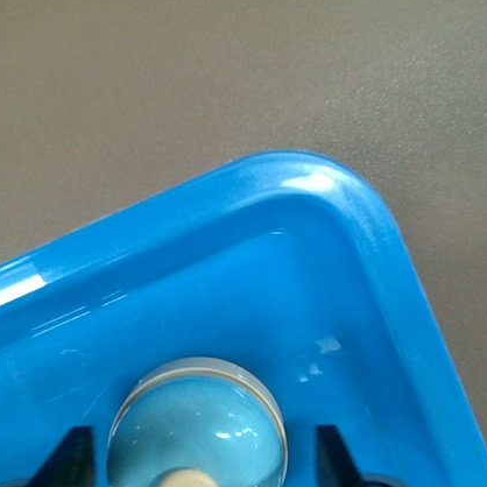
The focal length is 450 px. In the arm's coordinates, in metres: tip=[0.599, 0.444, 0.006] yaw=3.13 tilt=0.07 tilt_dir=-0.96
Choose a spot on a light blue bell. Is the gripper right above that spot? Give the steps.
Light blue bell: pixel (207, 402)
Where the gripper would land: (203, 439)
Gap right in the picture ≈ 0.004 m
Gap up in the picture ≈ 0.022 m
Picture right, in the arm's axes = (cos(yaw), sin(yaw)) = (cos(3.13), sin(3.13)) = (-1.000, 0.012)
Picture up, in the arm's axes = (-sin(yaw), cos(yaw)) = (-0.012, -1.000)
Move = gap right · picture right + gap up · picture up = 0.004 · (-1.000, 0.012) + 0.022 · (-0.012, -1.000) = (-0.004, -0.022) m
New position = tip + move = (0.599, 0.444) + (-0.004, -0.022) = (0.595, 0.422) m
Distance to move = √((-0.004)² + (-0.022)²) = 0.022 m
Lined up (within 0.02 m)? 0.022 ≥ 0.02, so no
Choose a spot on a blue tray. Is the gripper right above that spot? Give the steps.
Blue tray: pixel (382, 262)
Where the gripper would land: (203, 439)
Gap right in the picture ≈ 0.058 m
Gap up in the picture ≈ 0.065 m
Picture right, in the arm's axes = (cos(yaw), sin(yaw)) = (cos(3.13), sin(3.13)) = (-1.000, 0.012)
Picture up, in the arm's axes = (-sin(yaw), cos(yaw)) = (-0.012, -1.000)
Move = gap right · picture right + gap up · picture up = 0.058 · (-1.000, 0.012) + 0.065 · (-0.012, -1.000) = (-0.059, -0.064) m
New position = tip + move = (0.599, 0.444) + (-0.059, -0.064) = (0.540, 0.380) m
Distance to move = √((-0.059)² + (-0.064)²) = 0.087 m
Lined up (within 0.02 m)? 0.087 ≥ 0.02, so no
